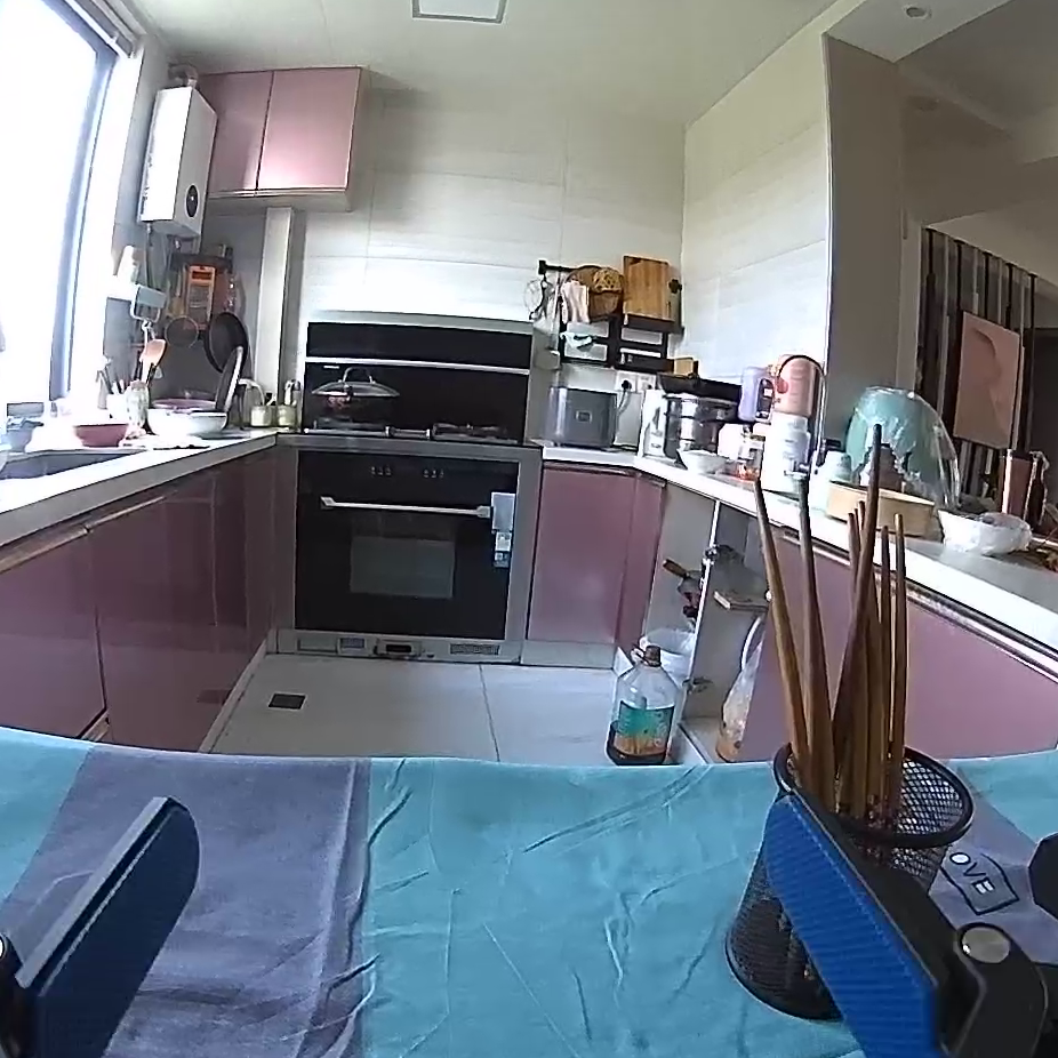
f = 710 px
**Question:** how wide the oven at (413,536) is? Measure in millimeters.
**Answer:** approximately 798 mm

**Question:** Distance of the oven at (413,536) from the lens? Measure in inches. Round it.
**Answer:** approximately 93 in

